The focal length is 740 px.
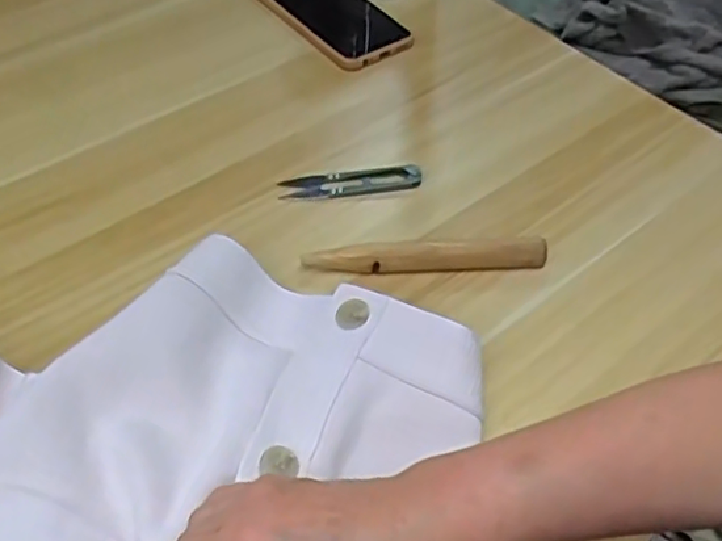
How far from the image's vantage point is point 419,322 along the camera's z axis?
0.423 metres

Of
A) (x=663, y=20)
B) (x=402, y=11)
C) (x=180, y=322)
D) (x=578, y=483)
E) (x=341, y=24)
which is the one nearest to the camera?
(x=578, y=483)

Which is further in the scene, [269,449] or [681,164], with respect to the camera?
[681,164]

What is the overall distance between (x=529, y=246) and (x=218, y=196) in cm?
21.9

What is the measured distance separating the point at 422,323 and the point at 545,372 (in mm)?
86

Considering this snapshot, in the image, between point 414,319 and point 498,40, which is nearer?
point 414,319

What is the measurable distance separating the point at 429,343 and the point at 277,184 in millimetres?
183

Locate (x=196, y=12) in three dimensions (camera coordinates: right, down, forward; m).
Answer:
(-0.146, -0.229, 0.656)

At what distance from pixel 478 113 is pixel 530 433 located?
13.68 inches

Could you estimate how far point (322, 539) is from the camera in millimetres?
293

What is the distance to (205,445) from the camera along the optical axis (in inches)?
14.97

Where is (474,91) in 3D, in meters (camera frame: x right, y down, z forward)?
(0.095, -0.150, 0.618)

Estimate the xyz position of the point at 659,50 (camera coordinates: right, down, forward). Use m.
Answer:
(0.701, -0.516, 1.731)

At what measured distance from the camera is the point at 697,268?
0.505 m

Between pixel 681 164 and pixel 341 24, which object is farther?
pixel 341 24

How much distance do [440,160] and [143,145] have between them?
0.721 feet

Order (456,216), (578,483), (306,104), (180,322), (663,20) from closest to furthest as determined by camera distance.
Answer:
1. (578,483)
2. (180,322)
3. (456,216)
4. (306,104)
5. (663,20)

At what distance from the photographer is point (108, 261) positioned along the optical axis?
481mm

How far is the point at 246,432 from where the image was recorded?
15.25 inches

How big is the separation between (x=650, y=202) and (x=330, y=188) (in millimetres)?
234

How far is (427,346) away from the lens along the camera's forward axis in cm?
41.8

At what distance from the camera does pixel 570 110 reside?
609mm

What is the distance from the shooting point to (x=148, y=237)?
19.55 inches
